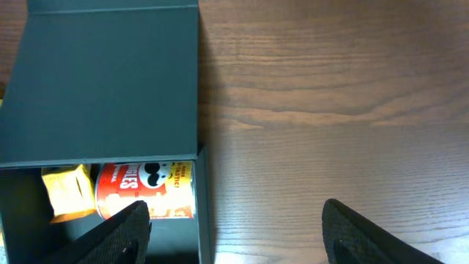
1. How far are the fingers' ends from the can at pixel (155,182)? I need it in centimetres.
16.3
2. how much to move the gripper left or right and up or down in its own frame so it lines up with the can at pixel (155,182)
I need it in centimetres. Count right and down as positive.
-7.8, 7.5
